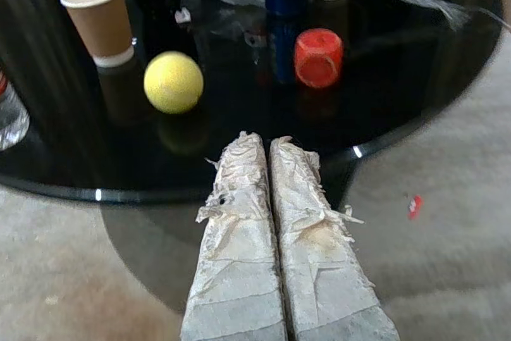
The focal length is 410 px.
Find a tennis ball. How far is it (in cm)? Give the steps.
Pixel: (174, 79)
Edges: (173, 51), (173, 113)
Size in the image = 113 - 51 = 62 px
True size: about 6.7 cm
Distance from the camera = focal length * true size / size in the image = 410 * 6.7 / 62 = 44.3 cm
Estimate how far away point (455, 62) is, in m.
0.486
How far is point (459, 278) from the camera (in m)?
0.745
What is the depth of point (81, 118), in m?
0.489
